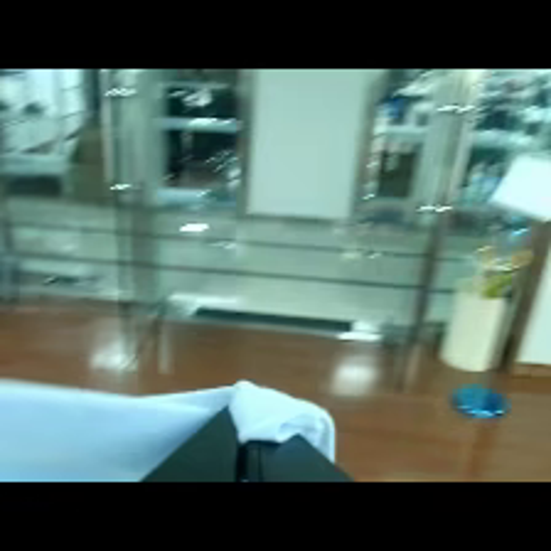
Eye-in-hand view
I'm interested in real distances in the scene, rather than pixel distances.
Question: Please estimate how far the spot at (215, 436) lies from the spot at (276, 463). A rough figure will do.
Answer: 2 cm

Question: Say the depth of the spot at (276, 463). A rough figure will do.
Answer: 14 cm

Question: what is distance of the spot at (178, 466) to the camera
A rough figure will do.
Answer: 14 cm

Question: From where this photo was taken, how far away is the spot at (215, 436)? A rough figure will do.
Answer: 16 cm

